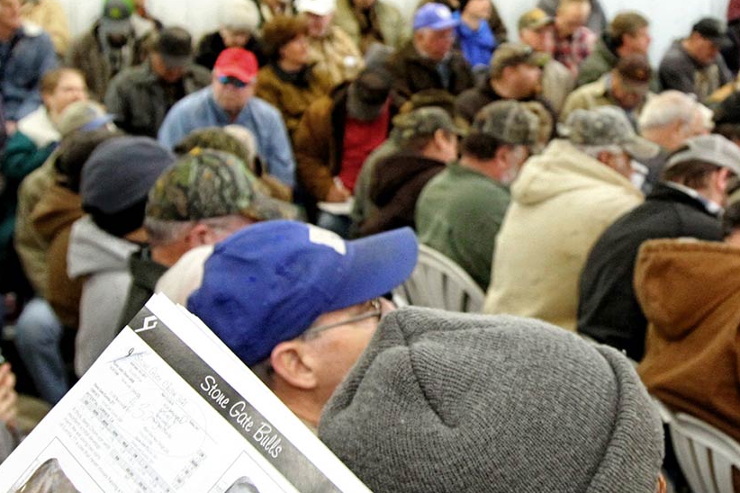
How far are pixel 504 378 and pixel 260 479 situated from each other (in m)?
0.29

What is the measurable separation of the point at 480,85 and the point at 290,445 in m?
6.01

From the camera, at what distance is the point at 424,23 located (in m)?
6.82

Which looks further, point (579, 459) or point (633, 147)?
point (633, 147)

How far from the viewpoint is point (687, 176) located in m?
3.28

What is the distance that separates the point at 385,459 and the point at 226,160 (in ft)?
6.41

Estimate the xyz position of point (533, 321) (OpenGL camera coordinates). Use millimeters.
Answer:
(140, -65, -1038)

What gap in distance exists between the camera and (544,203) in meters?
3.55

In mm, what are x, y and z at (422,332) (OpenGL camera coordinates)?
(48, -76, -1094)

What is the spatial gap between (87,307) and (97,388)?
100 inches

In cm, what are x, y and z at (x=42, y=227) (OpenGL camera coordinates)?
(-107, 7, -429)

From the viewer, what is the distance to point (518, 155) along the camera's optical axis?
415 centimetres

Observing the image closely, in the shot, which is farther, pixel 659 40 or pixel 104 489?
pixel 659 40

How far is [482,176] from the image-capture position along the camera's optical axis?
410cm

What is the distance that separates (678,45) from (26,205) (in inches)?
200

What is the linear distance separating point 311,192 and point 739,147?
8.69 ft

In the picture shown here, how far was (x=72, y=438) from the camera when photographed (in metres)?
0.89

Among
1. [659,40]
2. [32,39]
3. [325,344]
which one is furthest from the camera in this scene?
[659,40]

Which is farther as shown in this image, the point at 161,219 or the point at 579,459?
the point at 161,219

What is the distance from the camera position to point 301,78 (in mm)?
7023

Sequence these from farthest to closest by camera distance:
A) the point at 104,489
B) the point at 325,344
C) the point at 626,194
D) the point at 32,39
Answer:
the point at 32,39, the point at 626,194, the point at 325,344, the point at 104,489

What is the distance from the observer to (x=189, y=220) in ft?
9.10

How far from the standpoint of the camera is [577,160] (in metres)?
3.63
